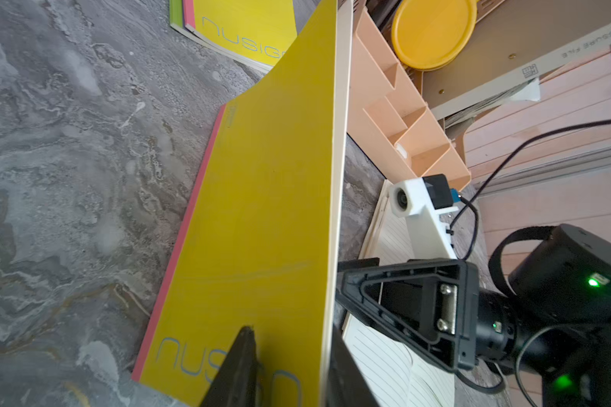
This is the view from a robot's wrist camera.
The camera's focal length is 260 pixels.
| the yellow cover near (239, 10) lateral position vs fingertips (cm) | left: 5.5 |
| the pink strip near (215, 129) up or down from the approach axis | up |
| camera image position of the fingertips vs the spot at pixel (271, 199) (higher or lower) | lower |
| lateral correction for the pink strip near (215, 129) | left |
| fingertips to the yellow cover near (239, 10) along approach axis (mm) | 286 |
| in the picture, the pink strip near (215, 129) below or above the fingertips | above |
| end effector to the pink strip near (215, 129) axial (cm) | 17.7 |
